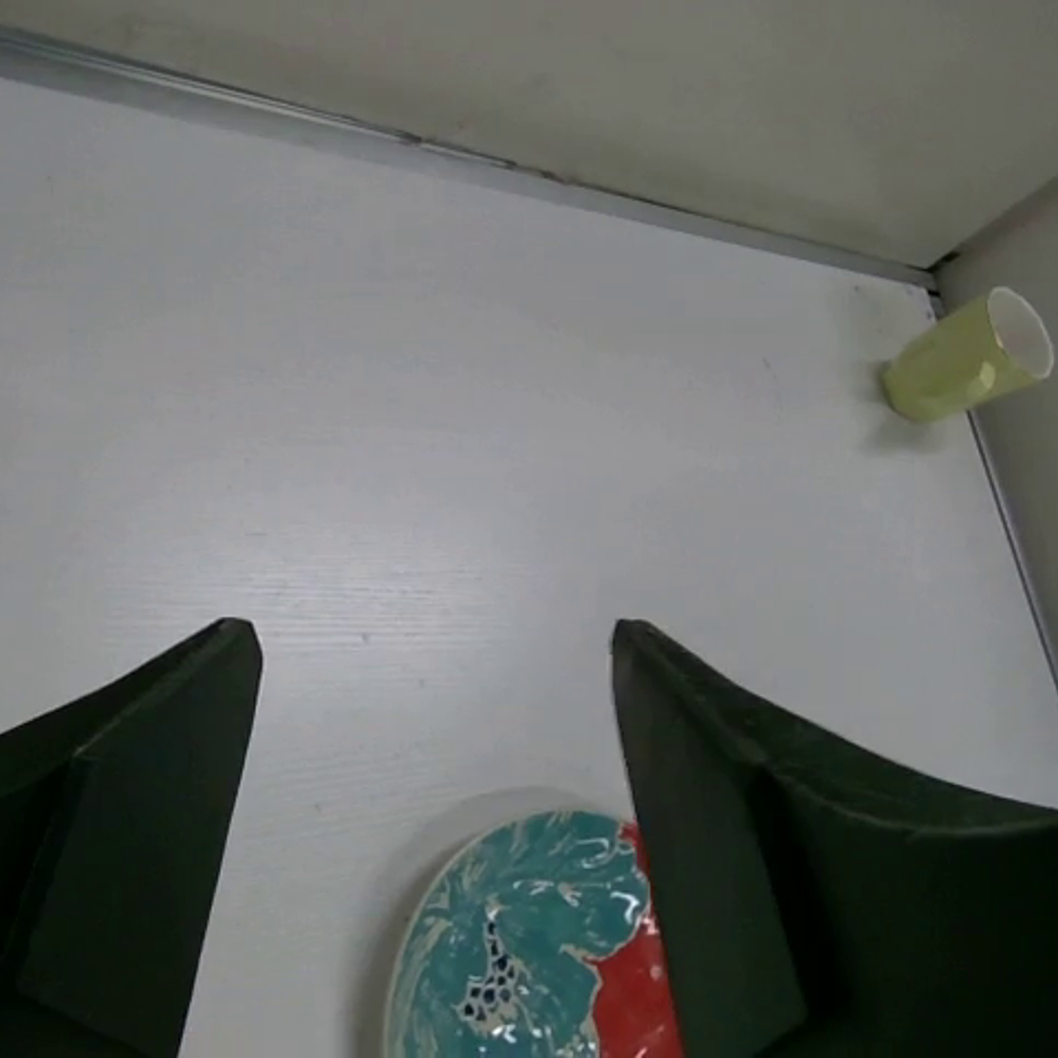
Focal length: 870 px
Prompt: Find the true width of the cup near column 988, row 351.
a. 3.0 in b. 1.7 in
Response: a

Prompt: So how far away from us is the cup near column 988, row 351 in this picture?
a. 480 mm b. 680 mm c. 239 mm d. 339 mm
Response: b

